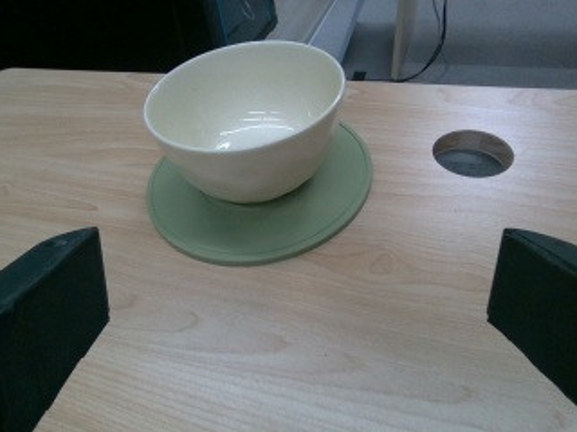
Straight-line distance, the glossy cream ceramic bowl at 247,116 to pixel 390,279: 16.3 cm.
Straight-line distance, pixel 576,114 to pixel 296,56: 20.0 cm.
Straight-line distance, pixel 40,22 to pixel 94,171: 111.3 cm.
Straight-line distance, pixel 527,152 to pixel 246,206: 18.8 cm.
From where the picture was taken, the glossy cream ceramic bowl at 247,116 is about 29.8 cm away.
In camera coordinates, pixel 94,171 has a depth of 31.0 cm.
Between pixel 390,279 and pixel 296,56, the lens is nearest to pixel 390,279.
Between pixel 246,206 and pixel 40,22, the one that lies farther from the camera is pixel 40,22.
